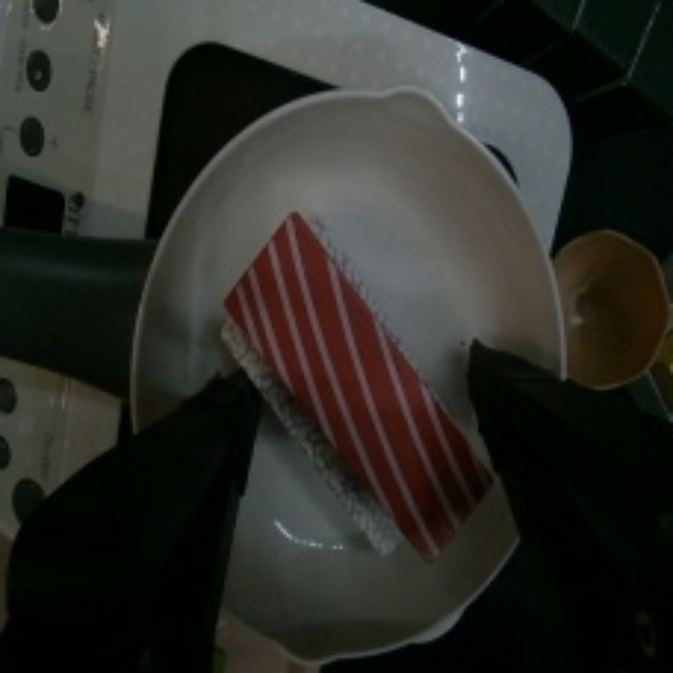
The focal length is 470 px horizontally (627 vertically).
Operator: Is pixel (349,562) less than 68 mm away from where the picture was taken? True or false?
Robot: False
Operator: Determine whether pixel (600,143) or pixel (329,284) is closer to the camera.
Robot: Pixel (329,284)
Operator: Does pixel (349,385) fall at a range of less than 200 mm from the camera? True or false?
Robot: True
